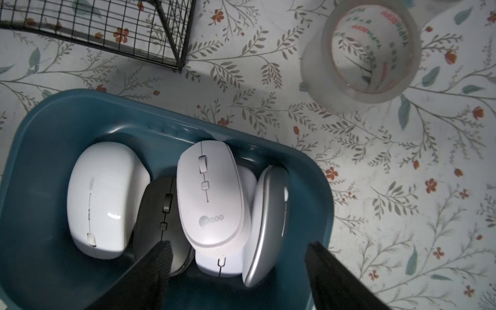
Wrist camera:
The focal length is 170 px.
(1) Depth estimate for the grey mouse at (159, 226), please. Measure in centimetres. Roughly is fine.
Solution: The distance from the camera to the grey mouse at (159, 226) is 16 cm.
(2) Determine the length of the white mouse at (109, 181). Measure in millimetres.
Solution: The estimate for the length of the white mouse at (109, 181) is 107 mm.
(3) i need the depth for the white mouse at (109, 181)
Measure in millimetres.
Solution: Along the camera's viewing axis, the white mouse at (109, 181) is 159 mm out.
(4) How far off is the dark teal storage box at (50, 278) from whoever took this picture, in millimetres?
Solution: The dark teal storage box at (50, 278) has a depth from the camera of 146 mm.
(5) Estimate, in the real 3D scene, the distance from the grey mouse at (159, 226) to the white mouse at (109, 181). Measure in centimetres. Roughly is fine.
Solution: The white mouse at (109, 181) lies at a distance from the grey mouse at (159, 226) of about 6 cm.
